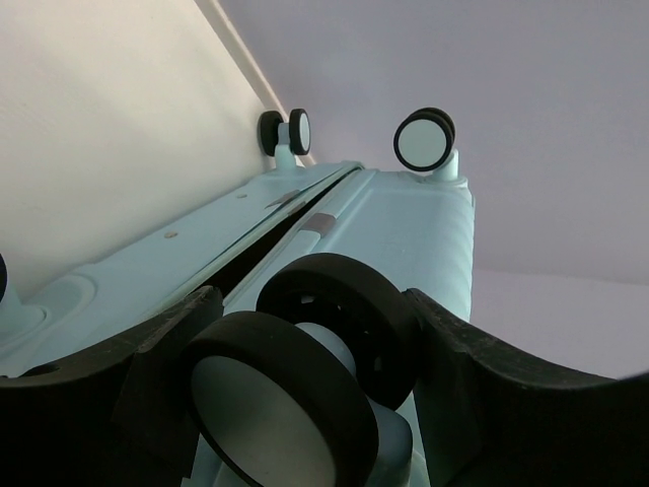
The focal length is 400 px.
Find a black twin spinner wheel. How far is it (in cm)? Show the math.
Position in the image: (335, 295)
Endpoints: (221, 456), (409, 308)
Apparent size = √((409 − 221)² + (456 − 308)²) = 239 px
Actual size ≈ 6.5 cm
Distance = focal length × actual size / apparent size = 400 × 6.5 / 239 = 10.9 cm
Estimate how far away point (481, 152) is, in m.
0.55
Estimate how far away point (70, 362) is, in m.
0.08
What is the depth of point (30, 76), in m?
0.23
